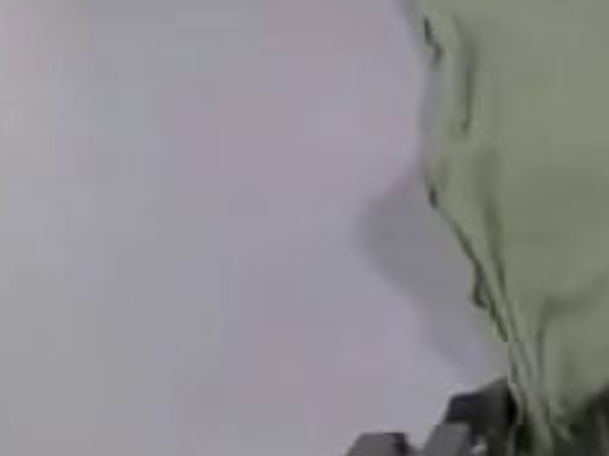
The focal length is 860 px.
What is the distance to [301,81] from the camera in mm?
398

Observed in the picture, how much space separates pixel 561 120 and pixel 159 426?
0.19m

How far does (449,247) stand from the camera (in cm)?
29.0

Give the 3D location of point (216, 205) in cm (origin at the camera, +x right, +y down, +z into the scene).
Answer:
(-3.0, -0.8, 32.7)

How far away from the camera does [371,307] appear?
27.2 centimetres

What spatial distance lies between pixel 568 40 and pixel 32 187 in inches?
9.48

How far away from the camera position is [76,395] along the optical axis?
0.26 metres

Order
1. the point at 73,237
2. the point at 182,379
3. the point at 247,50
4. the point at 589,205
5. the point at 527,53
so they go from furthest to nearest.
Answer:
the point at 247,50
the point at 527,53
the point at 73,237
the point at 589,205
the point at 182,379

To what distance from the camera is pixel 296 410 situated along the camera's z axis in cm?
24.4

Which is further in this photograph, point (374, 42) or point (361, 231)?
point (374, 42)

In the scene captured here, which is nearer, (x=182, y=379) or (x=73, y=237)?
(x=182, y=379)

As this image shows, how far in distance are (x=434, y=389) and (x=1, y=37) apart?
0.32 m

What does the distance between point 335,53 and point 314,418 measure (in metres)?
0.22

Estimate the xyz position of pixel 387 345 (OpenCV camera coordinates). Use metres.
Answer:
(0.025, 0.035, 0.258)

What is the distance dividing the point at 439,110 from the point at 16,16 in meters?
0.25

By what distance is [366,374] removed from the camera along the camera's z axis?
251 millimetres

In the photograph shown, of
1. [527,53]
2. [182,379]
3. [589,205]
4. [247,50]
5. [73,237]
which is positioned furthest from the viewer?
[247,50]

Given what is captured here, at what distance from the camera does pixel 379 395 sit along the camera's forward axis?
244 millimetres

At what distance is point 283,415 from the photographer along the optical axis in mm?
243

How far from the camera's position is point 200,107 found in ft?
1.27

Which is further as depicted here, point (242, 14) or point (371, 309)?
point (242, 14)

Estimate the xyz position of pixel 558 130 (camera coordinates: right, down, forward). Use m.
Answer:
(0.100, -0.039, 0.328)
